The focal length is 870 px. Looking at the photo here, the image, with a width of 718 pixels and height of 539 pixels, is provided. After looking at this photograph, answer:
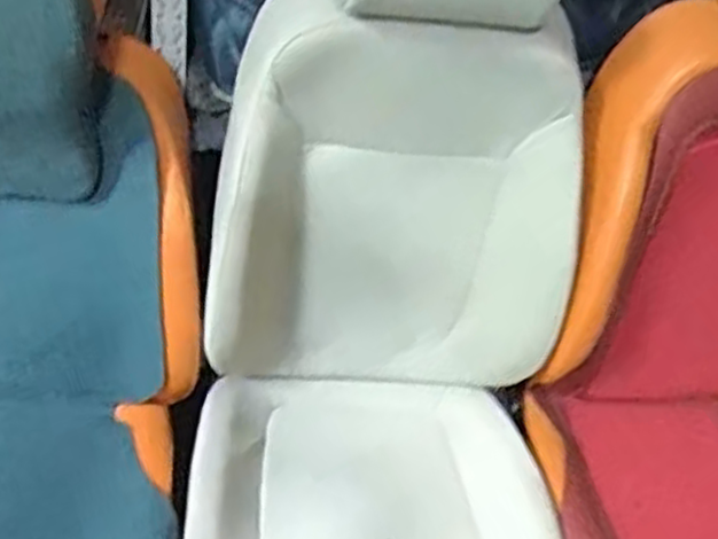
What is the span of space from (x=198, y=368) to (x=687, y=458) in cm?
75.4

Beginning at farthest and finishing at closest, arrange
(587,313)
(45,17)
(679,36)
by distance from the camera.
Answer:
1. (587,313)
2. (679,36)
3. (45,17)

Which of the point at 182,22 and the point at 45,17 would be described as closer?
the point at 45,17

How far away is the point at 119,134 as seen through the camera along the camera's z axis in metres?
1.096

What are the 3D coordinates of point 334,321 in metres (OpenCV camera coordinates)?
(-0.038, 0.076, 1.291)

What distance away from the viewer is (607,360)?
1.416 metres

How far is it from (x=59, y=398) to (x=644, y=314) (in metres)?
0.932

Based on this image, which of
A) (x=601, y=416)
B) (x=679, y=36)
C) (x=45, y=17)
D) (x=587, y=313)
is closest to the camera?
(x=45, y=17)

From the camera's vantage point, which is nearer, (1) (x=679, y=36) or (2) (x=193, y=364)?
(1) (x=679, y=36)

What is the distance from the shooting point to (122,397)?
1387 mm

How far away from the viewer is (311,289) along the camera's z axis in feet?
4.162

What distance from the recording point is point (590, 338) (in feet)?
4.018

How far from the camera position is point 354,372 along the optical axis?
4.346 feet

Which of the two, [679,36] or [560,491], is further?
[560,491]

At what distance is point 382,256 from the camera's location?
1.242m

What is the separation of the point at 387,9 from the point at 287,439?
2.185 ft

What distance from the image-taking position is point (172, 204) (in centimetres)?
121.3

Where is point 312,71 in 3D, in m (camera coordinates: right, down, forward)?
(-0.058, -0.243, 1.046)

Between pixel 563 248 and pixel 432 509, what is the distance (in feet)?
1.384

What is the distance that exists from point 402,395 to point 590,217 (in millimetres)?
395

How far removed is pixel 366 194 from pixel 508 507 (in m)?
0.470

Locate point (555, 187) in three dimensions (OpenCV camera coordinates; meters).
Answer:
(0.255, -0.109, 1.147)

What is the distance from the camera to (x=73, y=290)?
1291 millimetres
